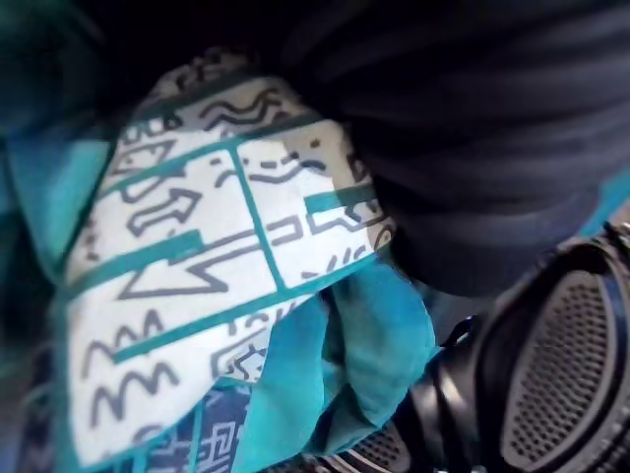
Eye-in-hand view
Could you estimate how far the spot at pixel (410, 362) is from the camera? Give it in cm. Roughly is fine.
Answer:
8cm
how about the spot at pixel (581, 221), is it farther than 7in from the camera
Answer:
no
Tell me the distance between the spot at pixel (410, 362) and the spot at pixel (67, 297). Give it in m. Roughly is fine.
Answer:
0.09m
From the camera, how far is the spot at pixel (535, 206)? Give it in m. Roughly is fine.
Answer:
0.06m
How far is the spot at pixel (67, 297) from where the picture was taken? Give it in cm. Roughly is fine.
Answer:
7cm
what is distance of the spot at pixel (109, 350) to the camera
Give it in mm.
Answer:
65mm
